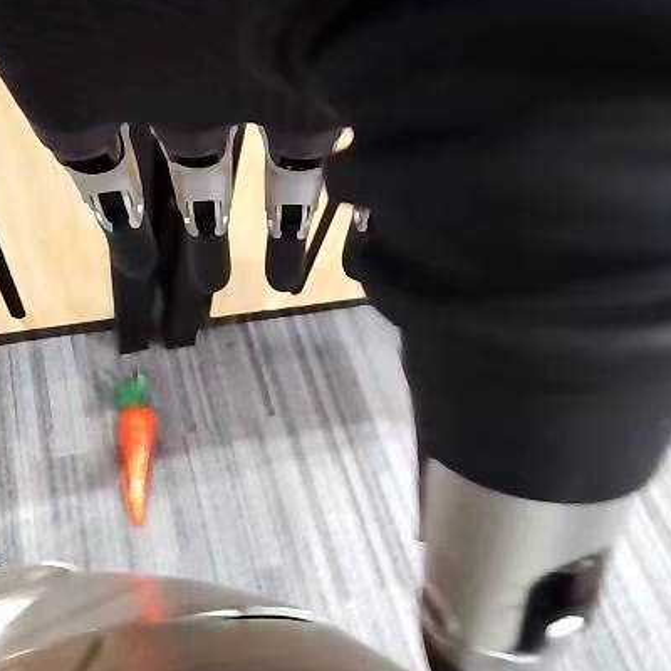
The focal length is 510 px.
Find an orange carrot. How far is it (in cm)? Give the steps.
Location: (138, 423)
Edges: (134, 375), (142, 524)
Size in the image = sqrt((142 - 134)**2 + (524 - 375)**2) = 149 px
Physical size ~ 20.3 cm
Depth = focal length * physical size / size in the image = 510 * 20.3 / 149 = 69.5 cm
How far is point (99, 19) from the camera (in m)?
0.068
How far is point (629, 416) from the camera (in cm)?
6.1
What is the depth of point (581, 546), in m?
0.074
